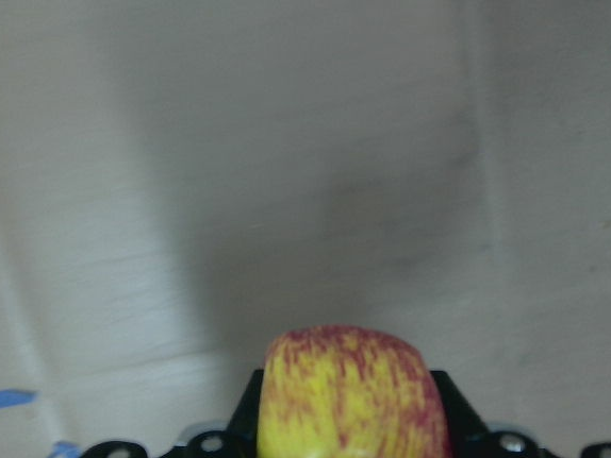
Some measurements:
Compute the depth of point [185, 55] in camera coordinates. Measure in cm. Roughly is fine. 20 centimetres
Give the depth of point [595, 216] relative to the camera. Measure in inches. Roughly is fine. 8 inches
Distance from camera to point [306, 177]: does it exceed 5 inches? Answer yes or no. yes
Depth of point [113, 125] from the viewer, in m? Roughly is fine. 0.21 metres
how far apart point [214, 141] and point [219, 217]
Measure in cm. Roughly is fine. 3 centimetres
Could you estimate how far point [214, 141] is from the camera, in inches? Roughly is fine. 8 inches
